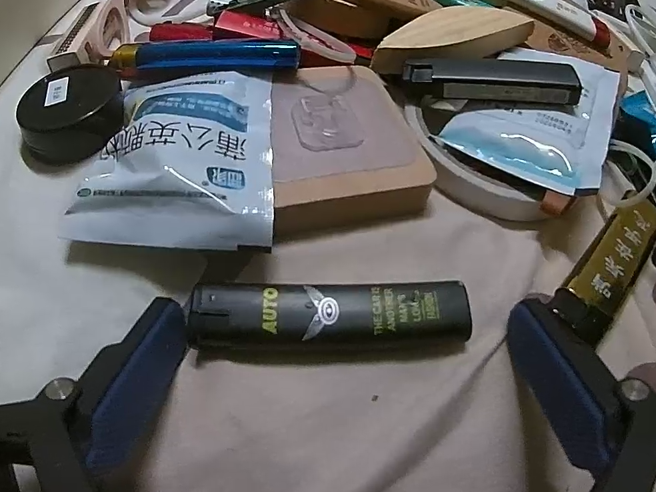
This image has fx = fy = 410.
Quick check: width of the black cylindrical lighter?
0.017 m
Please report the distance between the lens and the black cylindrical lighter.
0.105 m
